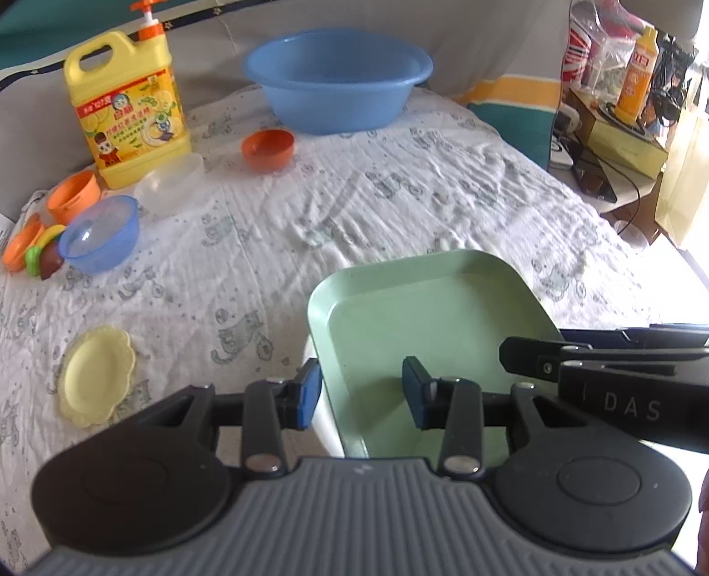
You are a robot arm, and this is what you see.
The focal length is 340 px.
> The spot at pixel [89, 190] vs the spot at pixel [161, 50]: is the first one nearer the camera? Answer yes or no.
no
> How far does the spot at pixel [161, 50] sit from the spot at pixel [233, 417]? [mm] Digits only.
435
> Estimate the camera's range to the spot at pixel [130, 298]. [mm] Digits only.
269
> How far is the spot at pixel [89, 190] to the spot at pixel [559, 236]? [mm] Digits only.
596
